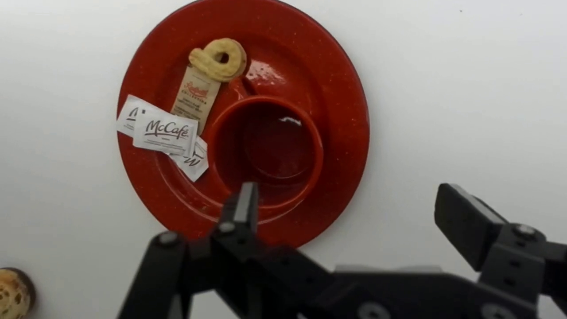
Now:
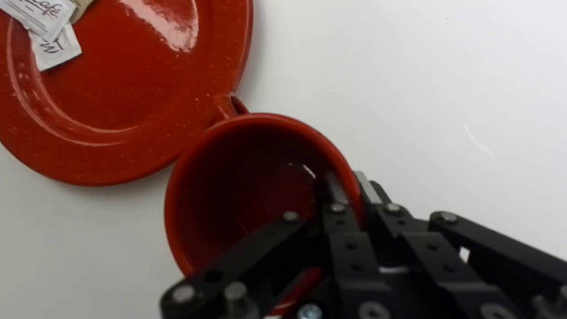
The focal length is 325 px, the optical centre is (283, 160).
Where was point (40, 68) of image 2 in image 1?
[192, 179]
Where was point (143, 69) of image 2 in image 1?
[275, 149]
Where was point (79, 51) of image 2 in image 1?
hidden
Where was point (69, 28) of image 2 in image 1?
[199, 140]
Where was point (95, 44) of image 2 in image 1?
hidden
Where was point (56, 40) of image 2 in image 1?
[194, 154]
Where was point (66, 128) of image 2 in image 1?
hidden
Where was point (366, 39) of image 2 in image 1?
[456, 59]
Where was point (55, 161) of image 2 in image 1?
hidden
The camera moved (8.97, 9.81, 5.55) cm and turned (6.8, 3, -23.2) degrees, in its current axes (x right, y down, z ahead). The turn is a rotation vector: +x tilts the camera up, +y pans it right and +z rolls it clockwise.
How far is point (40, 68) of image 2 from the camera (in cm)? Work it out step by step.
Match in image 1: (192, 179)
Lens distortion: small
Without the rotation = (192, 179) rotated by (-6.8, -3, 23.2) degrees = (165, 176)
Shift in x = 165 - 40 = 125 px
Pixels from centre = 165 - 283 = -118 px
Depth = (focal length * move right - pixels from centre * move ahead) / shift = (325 * 8.97 - (-118) * 5.55) / 125 = (2915.25 - (-654.9)) / 125 = 3570.15 / 125 = 28.6 cm
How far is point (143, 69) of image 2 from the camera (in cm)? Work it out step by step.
Match in image 1: (275, 149)
Lens distortion: small
Without the rotation = (275, 149) rotated by (-6.8, -3, 23.2) degrees = (256, 181)
Shift in x = 256 - 143 = 113 px
Pixels from centre = 256 - 283 = -27 px
Depth = (focal length * move right - pixels from centre * move ahead) / shift = (325 * 8.97 - (-27) * 5.55) / 113 = (2915.25 - (-149.85)) / 113 = 3065.1 / 113 = 27.1 cm
